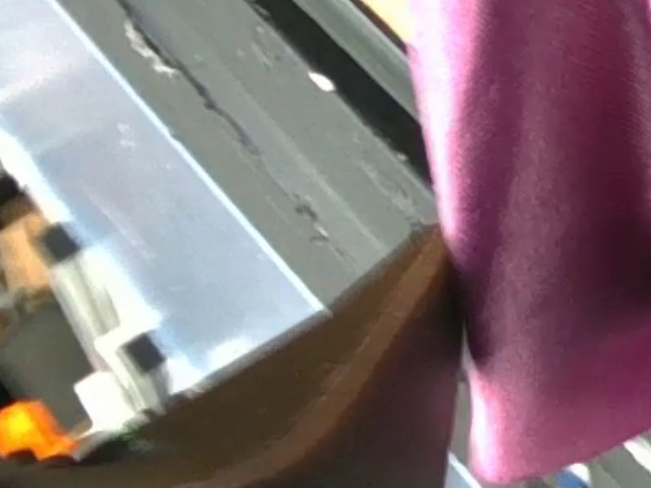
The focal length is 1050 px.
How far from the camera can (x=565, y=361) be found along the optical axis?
0.442ft

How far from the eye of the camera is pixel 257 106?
12.00 inches

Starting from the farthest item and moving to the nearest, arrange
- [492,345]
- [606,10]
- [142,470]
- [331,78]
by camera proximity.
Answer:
1. [331,78]
2. [492,345]
3. [606,10]
4. [142,470]

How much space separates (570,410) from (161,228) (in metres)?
0.39

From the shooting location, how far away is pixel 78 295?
879 millimetres

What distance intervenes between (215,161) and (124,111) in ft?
0.29

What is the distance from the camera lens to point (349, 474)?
0.08 m

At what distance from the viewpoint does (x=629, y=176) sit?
0.384 ft

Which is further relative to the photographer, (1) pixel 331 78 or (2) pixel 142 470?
(1) pixel 331 78

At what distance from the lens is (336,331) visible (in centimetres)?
10.6

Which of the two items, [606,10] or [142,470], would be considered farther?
[606,10]

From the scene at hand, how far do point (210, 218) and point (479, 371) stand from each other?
289 mm

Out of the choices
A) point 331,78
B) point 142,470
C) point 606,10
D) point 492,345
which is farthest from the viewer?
point 331,78

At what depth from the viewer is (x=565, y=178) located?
0.12m

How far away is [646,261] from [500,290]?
0.060 ft

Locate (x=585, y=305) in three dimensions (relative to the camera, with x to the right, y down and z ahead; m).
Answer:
(0.032, 0.008, 0.129)

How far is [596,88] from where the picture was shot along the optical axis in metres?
0.11

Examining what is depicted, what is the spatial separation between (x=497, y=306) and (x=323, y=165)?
163 mm

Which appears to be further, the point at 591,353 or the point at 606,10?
the point at 591,353

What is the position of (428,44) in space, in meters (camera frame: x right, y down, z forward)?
(0.011, -0.022, 0.114)

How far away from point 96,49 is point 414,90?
217mm

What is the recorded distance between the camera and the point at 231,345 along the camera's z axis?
21.41 inches

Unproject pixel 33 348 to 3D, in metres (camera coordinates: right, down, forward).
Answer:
(-0.807, 0.290, 3.399)
